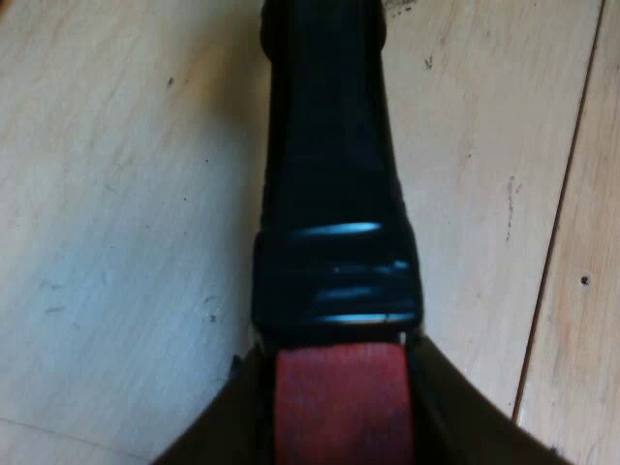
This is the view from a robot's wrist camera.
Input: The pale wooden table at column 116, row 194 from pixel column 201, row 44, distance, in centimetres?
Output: 8.0 cm
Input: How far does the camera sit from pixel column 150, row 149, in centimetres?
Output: 24.4 cm
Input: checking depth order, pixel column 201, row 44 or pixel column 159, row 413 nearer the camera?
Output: pixel column 159, row 413
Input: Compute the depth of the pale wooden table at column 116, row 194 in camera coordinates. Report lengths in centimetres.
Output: 23.7 cm
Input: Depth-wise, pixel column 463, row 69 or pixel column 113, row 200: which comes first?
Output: pixel column 113, row 200
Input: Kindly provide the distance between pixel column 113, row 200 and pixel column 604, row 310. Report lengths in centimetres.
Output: 20.3 cm
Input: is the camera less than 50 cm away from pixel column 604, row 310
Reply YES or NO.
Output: YES
